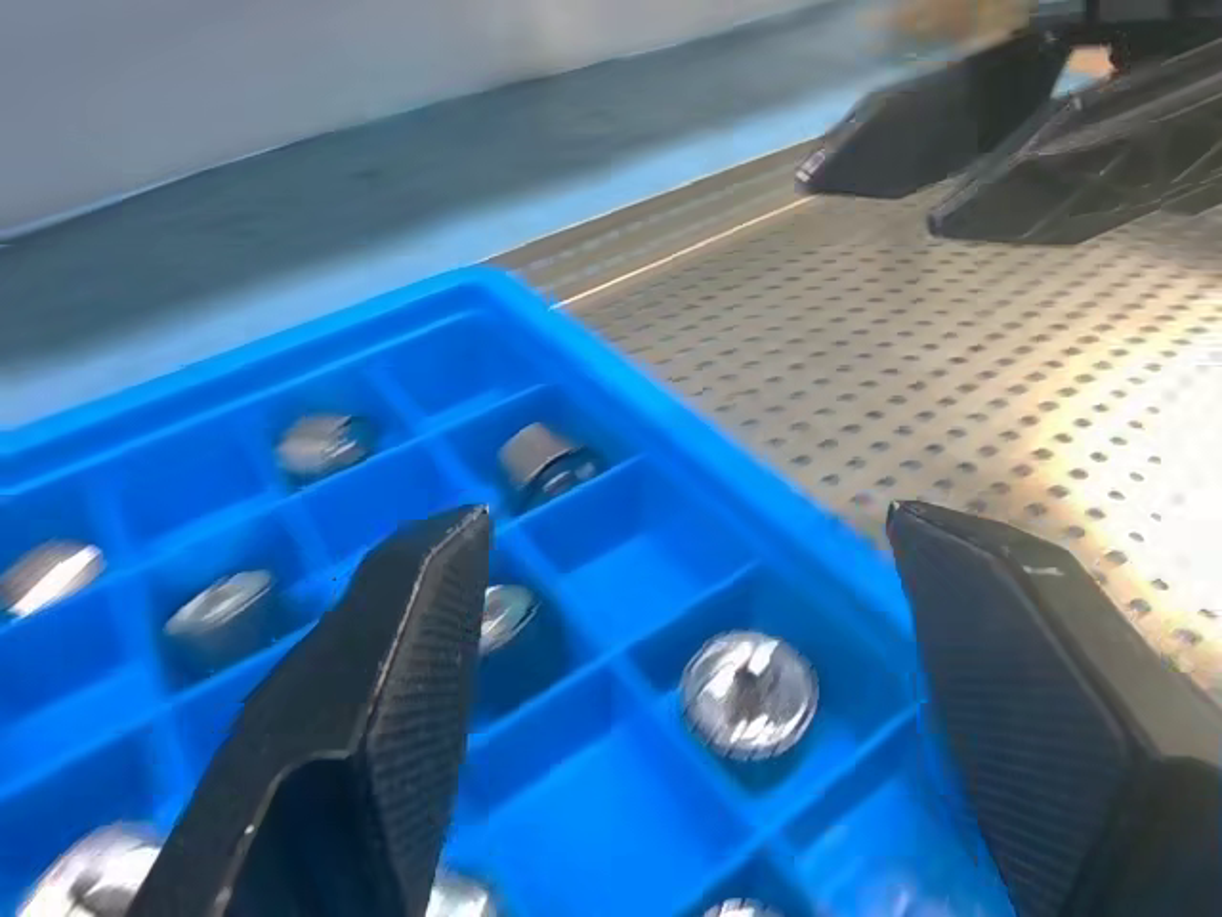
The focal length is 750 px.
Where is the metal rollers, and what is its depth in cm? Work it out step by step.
Pixel: (749, 690)
Endpoints: (699, 652), (799, 741)
Apparent span = √((799 − 699)² + (741 − 652)²) = 134 px
True span ≈ 3.3 cm
Distance = focal length × true span / apparent span = 750 × 3.3 / 134 = 18.5 cm
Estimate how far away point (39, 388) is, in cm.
36.5
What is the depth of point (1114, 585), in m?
0.244
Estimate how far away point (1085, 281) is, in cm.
38.5
